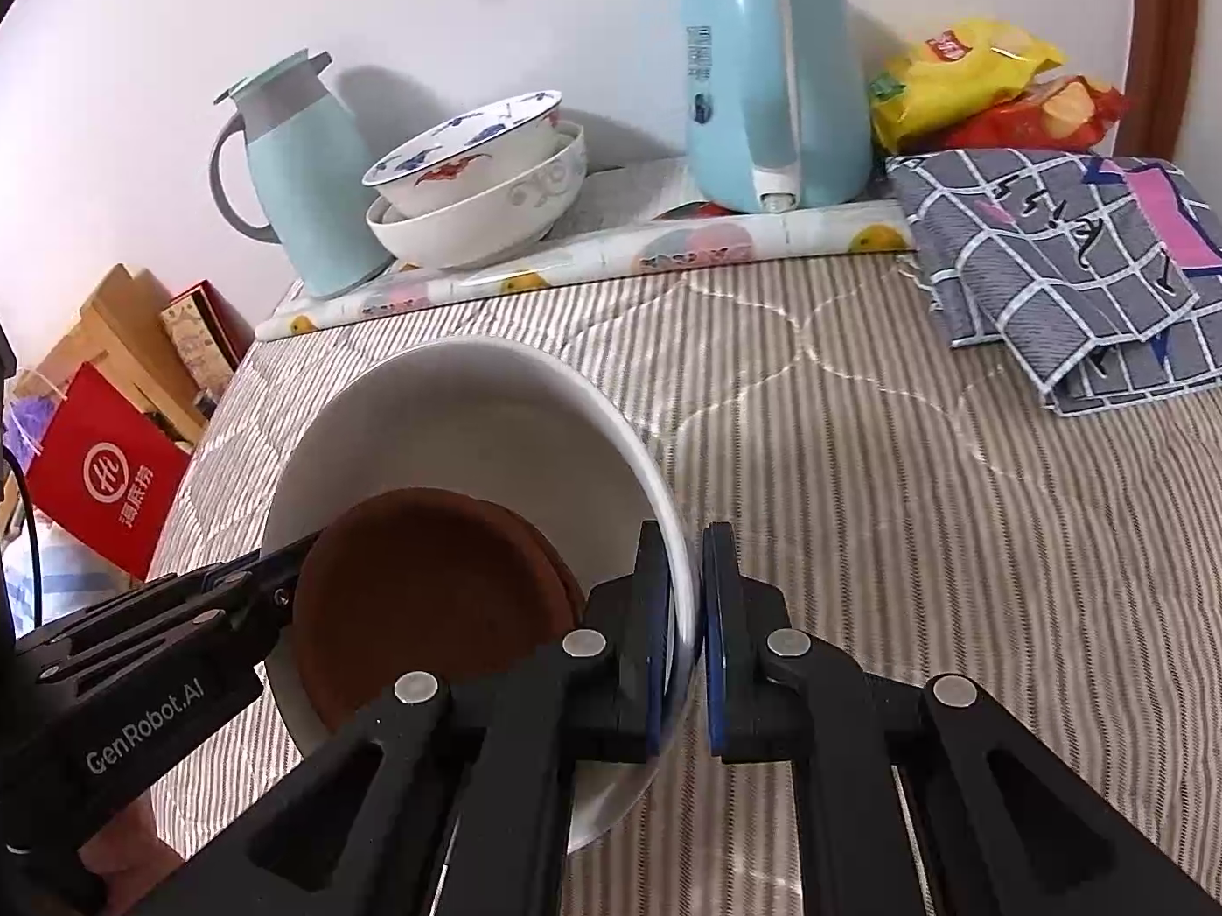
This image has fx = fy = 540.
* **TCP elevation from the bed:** 0.11 m.
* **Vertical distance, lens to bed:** 0.23 m.
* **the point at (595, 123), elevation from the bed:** 0.05 m.
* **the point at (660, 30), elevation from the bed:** 0.13 m.
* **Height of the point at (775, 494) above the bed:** 0.00 m.
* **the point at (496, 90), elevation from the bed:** 0.11 m.
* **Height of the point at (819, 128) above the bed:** 0.08 m.
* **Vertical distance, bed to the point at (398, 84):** 0.15 m.
